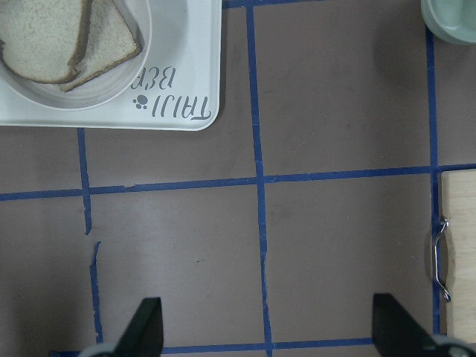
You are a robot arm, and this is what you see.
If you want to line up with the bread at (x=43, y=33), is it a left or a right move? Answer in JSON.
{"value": "left"}
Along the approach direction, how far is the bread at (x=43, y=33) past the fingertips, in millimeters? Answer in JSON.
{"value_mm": 297}
